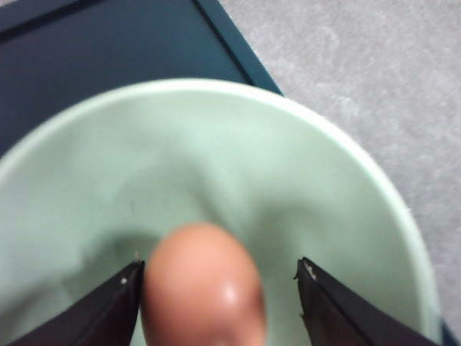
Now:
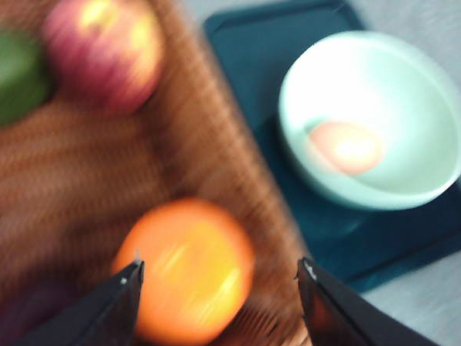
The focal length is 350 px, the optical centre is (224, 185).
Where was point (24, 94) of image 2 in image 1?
out of view
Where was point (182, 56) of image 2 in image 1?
out of view
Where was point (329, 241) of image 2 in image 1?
out of view
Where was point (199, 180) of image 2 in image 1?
out of view
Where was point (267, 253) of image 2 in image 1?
out of view
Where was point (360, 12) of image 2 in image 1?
out of view
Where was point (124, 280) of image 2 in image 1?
on the gripper
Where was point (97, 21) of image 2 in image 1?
out of view
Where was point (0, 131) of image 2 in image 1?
out of view
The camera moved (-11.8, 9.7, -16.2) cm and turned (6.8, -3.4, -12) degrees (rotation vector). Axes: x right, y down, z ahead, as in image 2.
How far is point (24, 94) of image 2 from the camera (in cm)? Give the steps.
Same point in image 1: out of view, so can't triangulate
Depth ≈ 22.7 cm
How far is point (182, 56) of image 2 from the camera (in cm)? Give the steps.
Same point in image 1: out of view, so can't triangulate
Depth ≈ 24.2 cm
